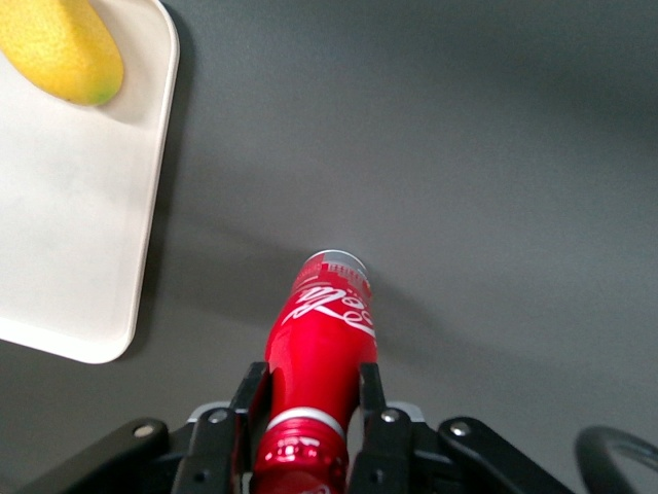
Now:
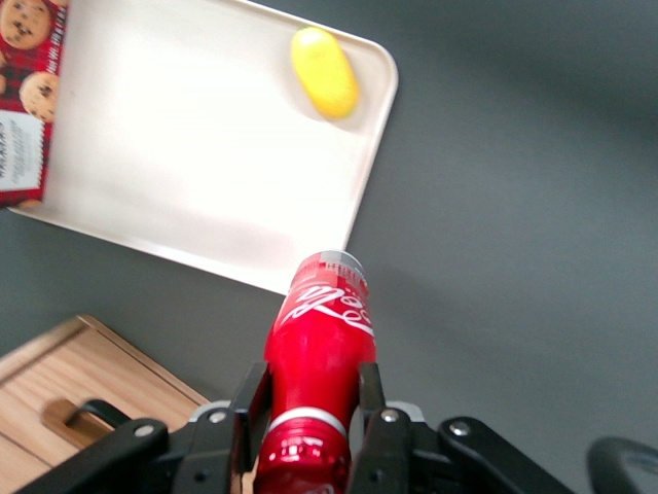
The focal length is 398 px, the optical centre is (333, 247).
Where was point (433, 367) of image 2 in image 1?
hidden
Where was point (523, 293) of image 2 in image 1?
[413, 350]
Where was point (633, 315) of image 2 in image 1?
[580, 378]
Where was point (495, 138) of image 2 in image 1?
[342, 121]
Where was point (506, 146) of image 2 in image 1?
[361, 133]
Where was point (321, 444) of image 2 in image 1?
moved
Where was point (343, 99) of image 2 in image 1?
[67, 68]
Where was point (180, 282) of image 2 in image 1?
out of view
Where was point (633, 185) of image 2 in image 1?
[564, 186]
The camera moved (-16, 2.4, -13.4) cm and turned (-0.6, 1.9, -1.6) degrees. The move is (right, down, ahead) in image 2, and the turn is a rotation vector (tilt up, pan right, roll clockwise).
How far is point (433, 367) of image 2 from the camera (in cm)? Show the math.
In image 1: hidden, so can't triangulate
Depth ≈ 45.6 cm
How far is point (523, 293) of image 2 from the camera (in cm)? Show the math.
In image 1: (413, 350)
Lens distortion: small
With the camera's turn undone = (413, 350) rotated by (0.6, -1.9, 1.6) degrees = (396, 347)
Parallax in x = 396 − 523 = -127 px
Pixels from centre = 396 − 333 = 63 px
Depth = (focal length × move right − pixels from centre × move ahead) / parallax = (398 × (-16) − 63 × (-13.4)) / (-127) = (-6368 − (-844.2)) / (-127) = -5523.8 / (-127) = 43.5 cm
